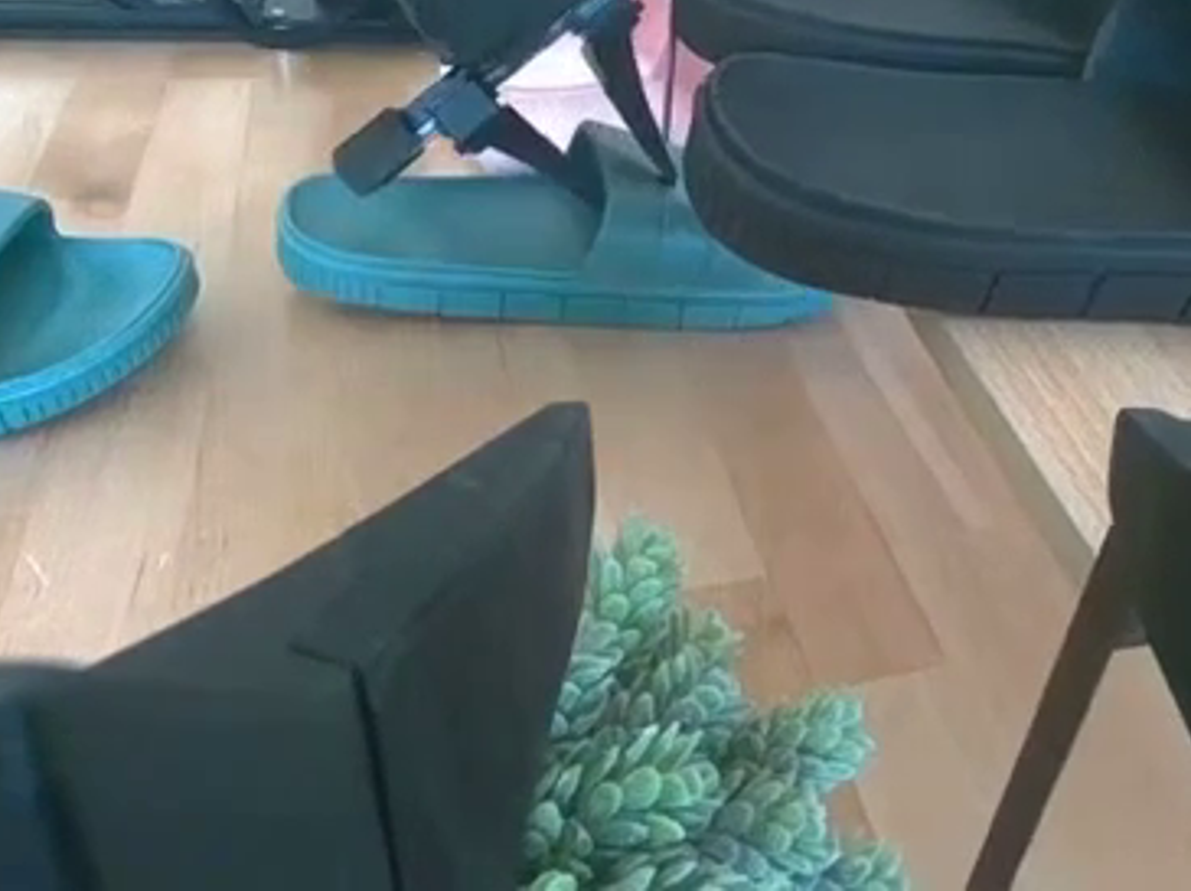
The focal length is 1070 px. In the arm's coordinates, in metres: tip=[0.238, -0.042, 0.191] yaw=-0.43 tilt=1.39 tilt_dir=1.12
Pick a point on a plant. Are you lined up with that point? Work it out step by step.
Plant: pixel (683, 788)
Going straight down, the gripper lands: below the picture
Error right in the picture ≈ -0.012 m
Error up in the picture ≈ 0.019 m
Picture right, in the arm's axes = (cos(yaw), sin(yaw)) = (cos(-0.43), sin(-0.43)) = (0.909, -0.417)
Picture up, in the arm's axes = (-sin(yaw), cos(yaw)) = (0.417, 0.909)
Move = error right · picture right + error up · picture up = -0.012 · (0.909, -0.417) + 0.019 · (0.417, 0.909) = (-0.003, 0.022) m
Target = tip + move = (0.238, -0.042) + (-0.003, 0.022) = (0.235, -0.020) m
Distance to move = √((-0.003)² + 0.022²) = 0.022 m
Lined up (within 0.02 m)? 0.022 ≥ 0.02, so no
